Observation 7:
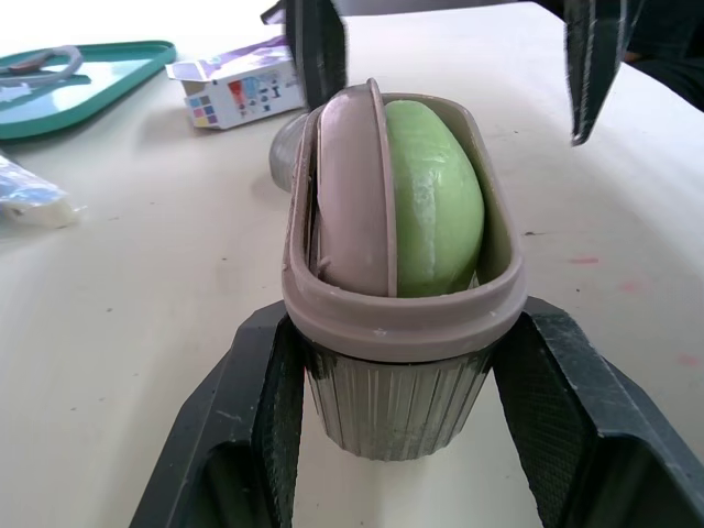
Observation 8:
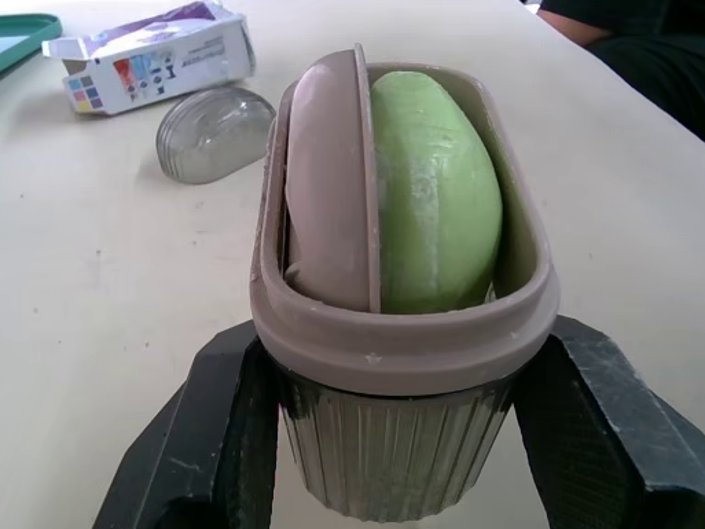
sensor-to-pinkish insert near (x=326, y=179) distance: 7.2cm
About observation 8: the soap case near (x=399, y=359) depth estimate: 6.4cm
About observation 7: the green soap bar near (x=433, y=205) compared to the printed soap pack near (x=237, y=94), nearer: The green soap bar
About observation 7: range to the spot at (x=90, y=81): 38.8cm
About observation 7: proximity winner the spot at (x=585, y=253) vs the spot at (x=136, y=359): The spot at (x=136, y=359)
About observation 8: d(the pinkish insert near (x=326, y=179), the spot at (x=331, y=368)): 2.5cm
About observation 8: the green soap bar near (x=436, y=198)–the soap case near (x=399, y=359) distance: 2.2cm
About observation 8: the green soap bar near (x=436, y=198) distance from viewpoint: 7.0cm
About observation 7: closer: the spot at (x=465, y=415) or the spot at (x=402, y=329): The spot at (x=402, y=329)
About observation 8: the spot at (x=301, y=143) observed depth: 7.7cm
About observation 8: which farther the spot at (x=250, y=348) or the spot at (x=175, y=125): The spot at (x=175, y=125)
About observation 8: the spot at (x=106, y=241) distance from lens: 22.6cm
